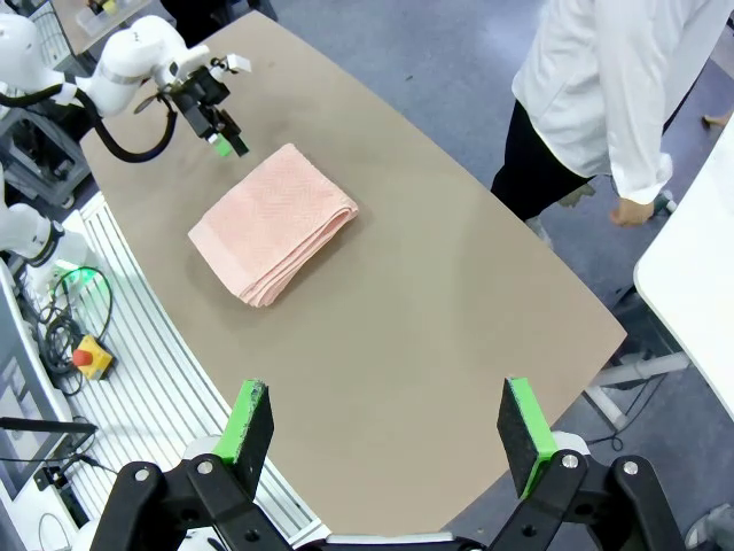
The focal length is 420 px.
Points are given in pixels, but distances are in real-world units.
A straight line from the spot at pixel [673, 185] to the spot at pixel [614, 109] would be 159.6 cm long.
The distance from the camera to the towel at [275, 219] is 67.6 cm.
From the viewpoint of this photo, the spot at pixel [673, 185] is 165.4 cm away.
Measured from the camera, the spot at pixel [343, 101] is 81.4 cm away.
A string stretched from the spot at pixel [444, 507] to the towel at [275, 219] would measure 54.2 cm.
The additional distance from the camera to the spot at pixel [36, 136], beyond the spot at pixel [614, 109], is 124.1 cm.
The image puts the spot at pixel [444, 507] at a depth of 58.0 cm.
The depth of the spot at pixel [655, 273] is 66.8 cm.
